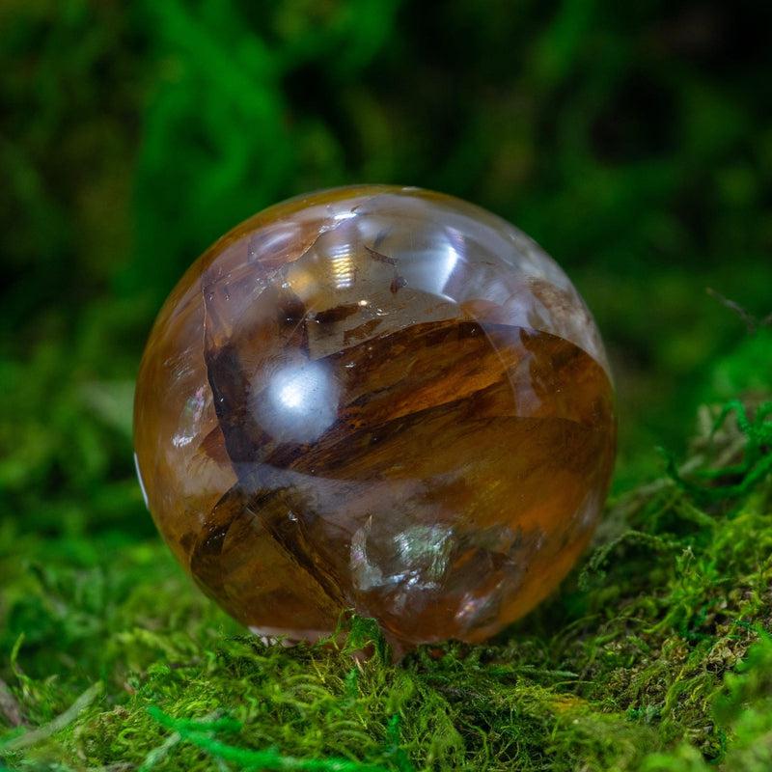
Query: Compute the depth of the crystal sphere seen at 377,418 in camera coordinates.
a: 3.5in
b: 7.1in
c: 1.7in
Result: b: 7.1in
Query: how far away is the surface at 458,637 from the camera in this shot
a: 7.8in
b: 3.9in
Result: a: 7.8in
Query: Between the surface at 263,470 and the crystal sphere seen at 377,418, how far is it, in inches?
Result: 0.6in
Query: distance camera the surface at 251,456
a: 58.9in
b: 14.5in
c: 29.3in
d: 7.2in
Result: d: 7.2in
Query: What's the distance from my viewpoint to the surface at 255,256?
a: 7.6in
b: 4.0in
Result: a: 7.6in
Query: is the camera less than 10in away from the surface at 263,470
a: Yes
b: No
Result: a: Yes
